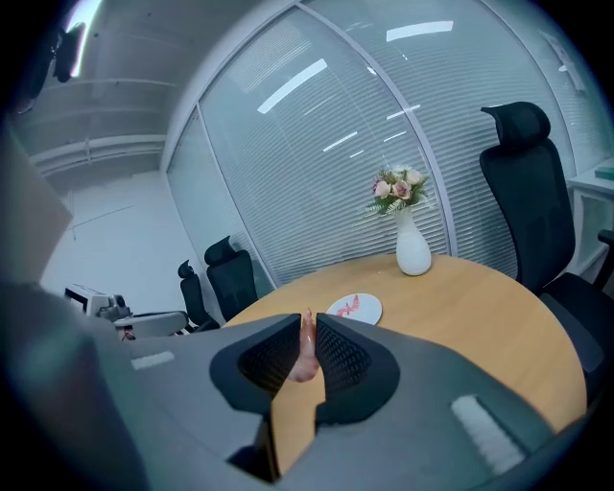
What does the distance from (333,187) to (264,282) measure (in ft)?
2.73

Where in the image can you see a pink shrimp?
(307, 350)

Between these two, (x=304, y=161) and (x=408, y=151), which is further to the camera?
(x=304, y=161)

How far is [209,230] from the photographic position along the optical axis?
1.17 metres

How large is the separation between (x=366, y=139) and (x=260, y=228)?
769 millimetres

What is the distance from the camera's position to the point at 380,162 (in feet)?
1.69

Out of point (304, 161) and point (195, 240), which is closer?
point (304, 161)

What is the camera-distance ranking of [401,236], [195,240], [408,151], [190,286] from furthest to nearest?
[195,240] > [190,286] > [408,151] > [401,236]

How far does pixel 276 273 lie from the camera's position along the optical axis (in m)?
1.00

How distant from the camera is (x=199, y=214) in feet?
3.87

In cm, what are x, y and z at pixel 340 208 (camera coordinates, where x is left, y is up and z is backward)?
(-14.6, 16.1, -65.9)

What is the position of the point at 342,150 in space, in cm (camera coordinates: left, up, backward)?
(-14.5, 40.6, -56.1)

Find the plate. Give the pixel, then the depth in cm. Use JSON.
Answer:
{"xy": [354, 309], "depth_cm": 35.4}

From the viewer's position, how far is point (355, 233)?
2.196 ft

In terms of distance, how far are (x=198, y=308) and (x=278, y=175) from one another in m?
1.48

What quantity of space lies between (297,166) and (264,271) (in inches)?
28.72

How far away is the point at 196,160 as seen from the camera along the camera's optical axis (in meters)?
0.97

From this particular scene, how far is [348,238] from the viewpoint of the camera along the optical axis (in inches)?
27.21

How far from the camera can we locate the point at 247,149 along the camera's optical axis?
2.455ft
